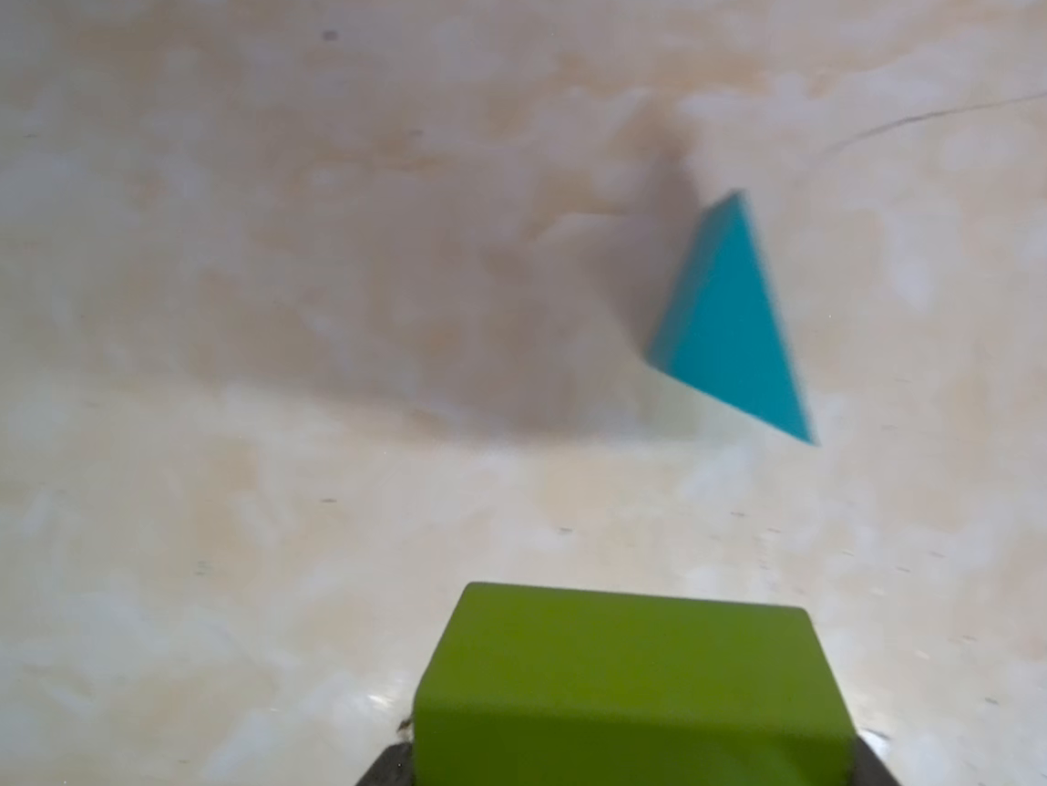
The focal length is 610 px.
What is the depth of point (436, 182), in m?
0.15
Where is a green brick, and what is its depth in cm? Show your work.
Location: (639, 732)
Endpoints: (414, 721), (850, 757)
Size in the image = √((850 - 414)² + (757 - 721)²) = 437 px
Physical size ≈ 5.9 cm
Depth = focal length · physical size / size in the image = 610 · 5.9 / 437 = 8.2 cm
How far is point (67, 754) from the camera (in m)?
0.16
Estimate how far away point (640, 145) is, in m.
0.15
